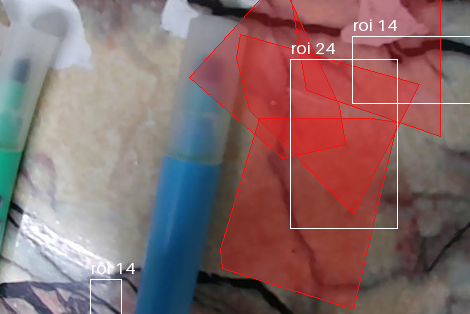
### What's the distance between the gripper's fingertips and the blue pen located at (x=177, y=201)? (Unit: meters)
Looks like 0.029 meters.

